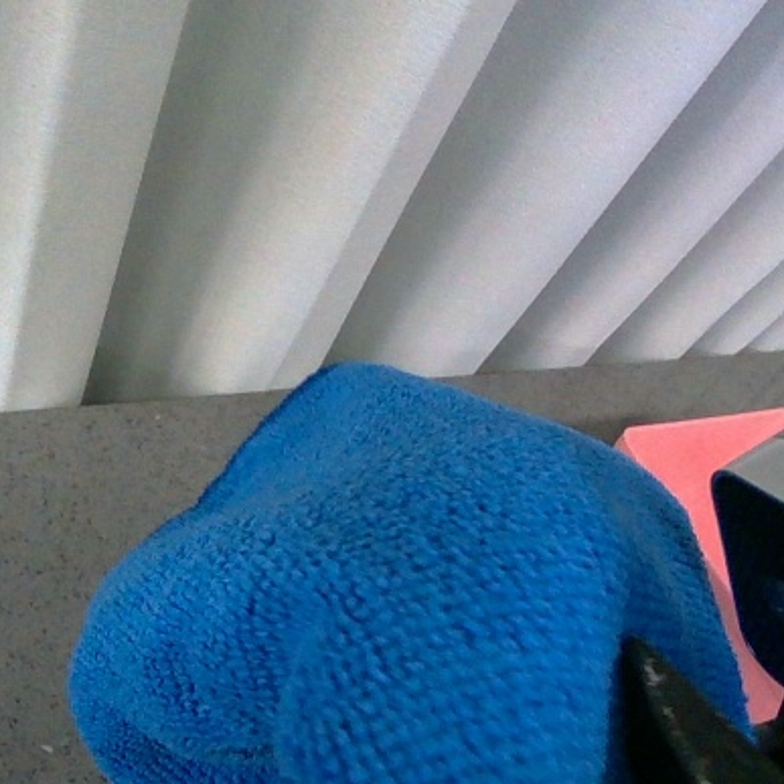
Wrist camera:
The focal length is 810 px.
Measure how far the blue towel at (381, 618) sits above or below the gripper's centerline in the wrist view. Answer: Up 0.9 in.
The blue towel, left of the hand or right of it? Answer: Left.
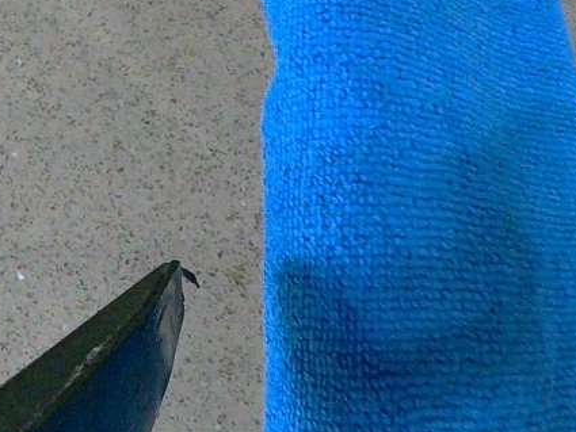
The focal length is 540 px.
Measure how far the blue towel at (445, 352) sits above or below the gripper's centerline in the wrist view. Answer: Down 0.6 in.
The blue towel, left of the hand or right of it? Answer: Right.
